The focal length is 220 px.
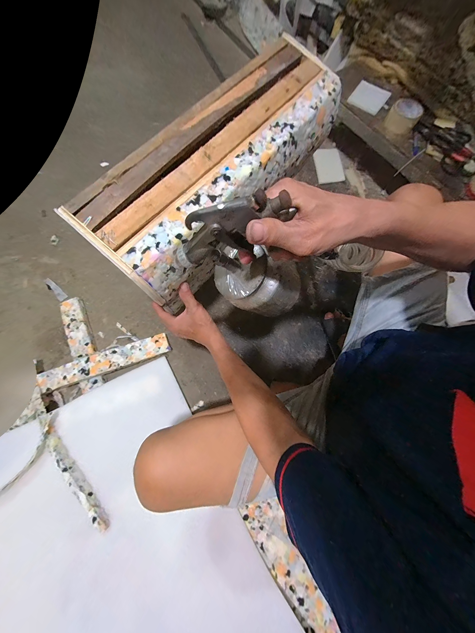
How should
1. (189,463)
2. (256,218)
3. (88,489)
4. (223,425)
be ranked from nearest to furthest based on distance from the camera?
(256,218)
(189,463)
(223,425)
(88,489)

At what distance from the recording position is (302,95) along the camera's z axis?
0.38m

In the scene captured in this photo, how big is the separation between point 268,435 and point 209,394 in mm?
394

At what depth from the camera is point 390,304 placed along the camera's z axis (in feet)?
1.45

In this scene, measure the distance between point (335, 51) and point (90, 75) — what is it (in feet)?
3.95

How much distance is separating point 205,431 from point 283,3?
5.615 feet

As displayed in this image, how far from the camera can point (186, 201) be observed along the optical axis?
32.0cm

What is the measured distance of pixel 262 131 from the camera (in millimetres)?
355

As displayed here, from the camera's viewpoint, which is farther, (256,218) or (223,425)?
(223,425)

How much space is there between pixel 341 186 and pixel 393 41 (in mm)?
447

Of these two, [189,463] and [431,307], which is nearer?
[189,463]

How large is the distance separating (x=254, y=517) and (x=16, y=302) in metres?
1.01

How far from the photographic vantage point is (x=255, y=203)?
0.18 meters

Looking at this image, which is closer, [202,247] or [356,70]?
[202,247]

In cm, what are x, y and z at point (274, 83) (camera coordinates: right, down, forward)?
(6.5, -40.8, 37.9)

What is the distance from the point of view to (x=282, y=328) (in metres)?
0.74

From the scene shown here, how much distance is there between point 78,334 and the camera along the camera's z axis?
26.99 inches

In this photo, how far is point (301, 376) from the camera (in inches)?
27.20

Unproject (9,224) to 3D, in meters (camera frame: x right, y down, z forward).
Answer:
(-0.911, -0.366, 0.862)

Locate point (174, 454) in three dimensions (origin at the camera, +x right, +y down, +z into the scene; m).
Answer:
(-0.088, 0.195, 0.304)

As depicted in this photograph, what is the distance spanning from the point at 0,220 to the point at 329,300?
51.85 inches

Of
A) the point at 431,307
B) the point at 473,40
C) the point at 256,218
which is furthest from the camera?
the point at 473,40

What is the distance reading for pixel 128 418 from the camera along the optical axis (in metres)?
0.59
